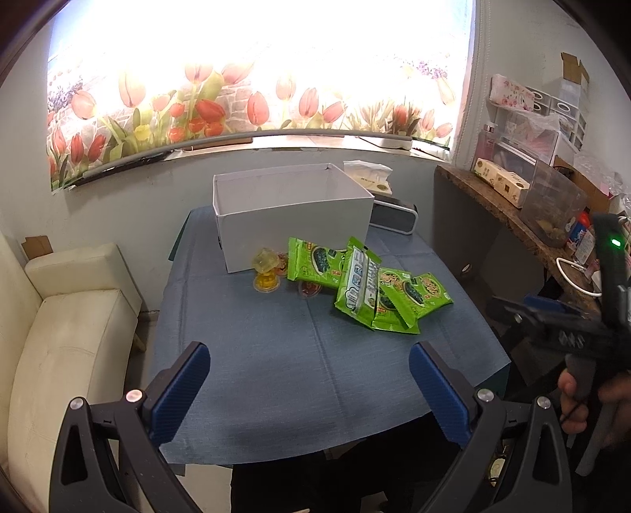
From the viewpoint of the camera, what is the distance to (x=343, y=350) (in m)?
0.33

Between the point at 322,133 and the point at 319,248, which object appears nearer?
the point at 319,248

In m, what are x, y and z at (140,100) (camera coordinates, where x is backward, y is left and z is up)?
(-0.395, 0.455, 0.458)

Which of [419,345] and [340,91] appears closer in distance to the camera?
[419,345]

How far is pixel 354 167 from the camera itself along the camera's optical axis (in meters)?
0.56

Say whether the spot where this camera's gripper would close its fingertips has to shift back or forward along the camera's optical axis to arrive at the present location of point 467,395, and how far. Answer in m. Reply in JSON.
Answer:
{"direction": "back", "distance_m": 0.065}

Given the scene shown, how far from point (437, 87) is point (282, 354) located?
957 millimetres

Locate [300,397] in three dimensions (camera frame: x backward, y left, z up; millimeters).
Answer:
(-276, 14, -155)

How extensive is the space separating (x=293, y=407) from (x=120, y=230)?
0.84 meters

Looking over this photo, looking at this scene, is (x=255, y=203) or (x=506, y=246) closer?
(x=255, y=203)

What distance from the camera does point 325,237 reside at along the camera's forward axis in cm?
45.6

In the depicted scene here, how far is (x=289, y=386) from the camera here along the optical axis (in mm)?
285

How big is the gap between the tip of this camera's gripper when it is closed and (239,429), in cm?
20.3

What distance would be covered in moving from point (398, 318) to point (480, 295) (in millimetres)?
1283

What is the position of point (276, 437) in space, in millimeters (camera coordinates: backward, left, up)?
(-234, 42, -192)

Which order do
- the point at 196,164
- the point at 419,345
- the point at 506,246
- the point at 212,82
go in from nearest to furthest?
the point at 419,345 < the point at 212,82 < the point at 196,164 < the point at 506,246

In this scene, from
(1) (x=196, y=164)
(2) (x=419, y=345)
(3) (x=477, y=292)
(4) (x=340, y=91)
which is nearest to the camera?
(2) (x=419, y=345)

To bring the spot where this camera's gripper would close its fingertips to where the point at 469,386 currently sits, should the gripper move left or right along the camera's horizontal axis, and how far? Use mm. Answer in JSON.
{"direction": "right", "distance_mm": 59}

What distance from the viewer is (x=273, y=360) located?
0.31 metres

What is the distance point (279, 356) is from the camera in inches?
12.48

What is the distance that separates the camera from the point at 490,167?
0.65 m

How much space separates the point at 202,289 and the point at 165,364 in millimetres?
151

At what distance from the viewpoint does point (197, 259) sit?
449mm

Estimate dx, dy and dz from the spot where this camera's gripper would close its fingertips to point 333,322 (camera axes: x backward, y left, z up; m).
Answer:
(-0.234, -0.033, -0.040)

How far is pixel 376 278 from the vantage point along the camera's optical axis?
403mm

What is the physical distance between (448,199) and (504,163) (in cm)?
32.0

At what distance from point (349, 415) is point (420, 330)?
183 millimetres
